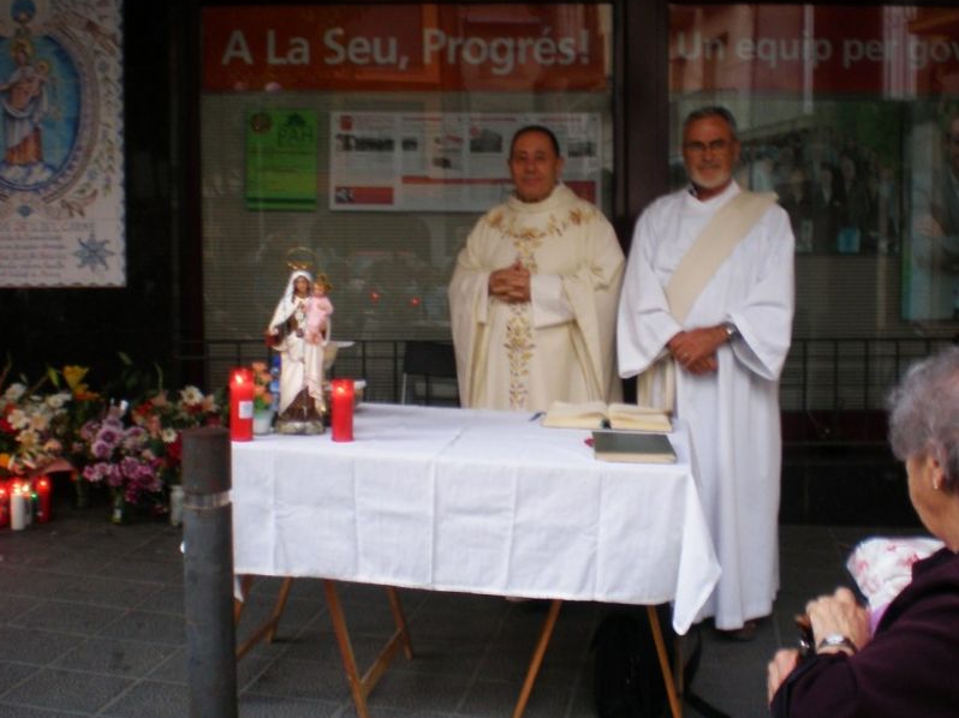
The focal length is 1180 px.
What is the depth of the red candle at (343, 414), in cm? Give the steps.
Opposite edges: (342, 378), (342, 442)
Real size ≈ 20.5 cm
Apparent size = 442 - 378 = 64 px
Depth = focal length · real size / apparent size = 1180 · 20.5 / 64 = 378.0 cm
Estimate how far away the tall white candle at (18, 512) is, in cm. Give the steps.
Opposite edges: (17, 488), (18, 531)
Real size ≈ 23.0 cm
Apparent size = √((18 - 17)² + (531 - 488)²) = 43 px
Depth = focal length · real size / apparent size = 1180 · 23.0 / 43 = 631.2 cm
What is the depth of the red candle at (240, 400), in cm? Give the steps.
Opposite edges: (241, 367), (241, 441)
Real size ≈ 23.7 cm
Apparent size = 441 - 367 = 74 px
Depth = focal length · real size / apparent size = 1180 · 23.7 / 74 = 377.9 cm
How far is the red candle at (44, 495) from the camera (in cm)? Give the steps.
Opposite edges: (43, 475), (43, 523)
Real size ≈ 26.3 cm
Apparent size = 523 - 475 = 48 px
Depth = focal length · real size / apparent size = 1180 · 26.3 / 48 = 646.5 cm
